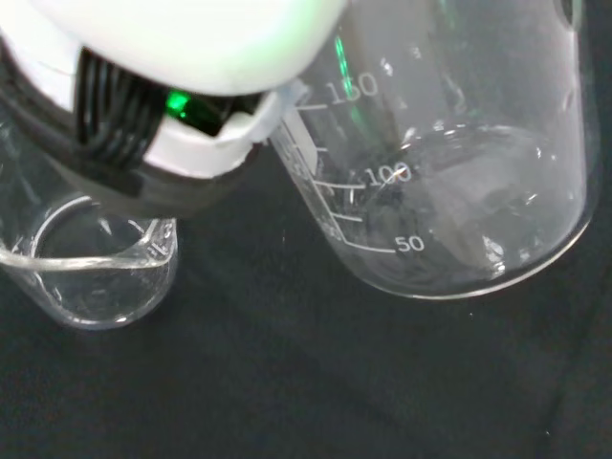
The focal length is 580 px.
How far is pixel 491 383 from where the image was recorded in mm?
287

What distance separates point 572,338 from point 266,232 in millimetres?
166

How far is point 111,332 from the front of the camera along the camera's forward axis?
0.264 m

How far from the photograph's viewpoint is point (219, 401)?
26.1cm

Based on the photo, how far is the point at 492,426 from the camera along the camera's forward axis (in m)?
0.279

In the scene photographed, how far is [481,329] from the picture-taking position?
0.970ft

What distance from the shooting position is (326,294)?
0.942 ft

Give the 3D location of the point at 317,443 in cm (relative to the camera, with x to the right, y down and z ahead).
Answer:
(0.4, 9.5, 26.2)

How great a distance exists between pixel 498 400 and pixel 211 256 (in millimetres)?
155

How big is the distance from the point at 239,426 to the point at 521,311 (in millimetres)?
154

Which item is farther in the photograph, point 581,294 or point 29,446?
point 581,294

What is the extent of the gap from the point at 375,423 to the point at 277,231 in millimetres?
103

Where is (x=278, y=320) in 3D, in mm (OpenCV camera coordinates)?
(-14, 43, 278)

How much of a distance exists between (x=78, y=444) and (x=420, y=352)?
0.158 m

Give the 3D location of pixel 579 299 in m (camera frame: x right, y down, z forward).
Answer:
(0.143, 0.037, 0.312)

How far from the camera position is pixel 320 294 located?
287 millimetres

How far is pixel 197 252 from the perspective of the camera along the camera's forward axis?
28.3 cm

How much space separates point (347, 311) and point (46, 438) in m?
0.142

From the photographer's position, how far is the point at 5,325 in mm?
257
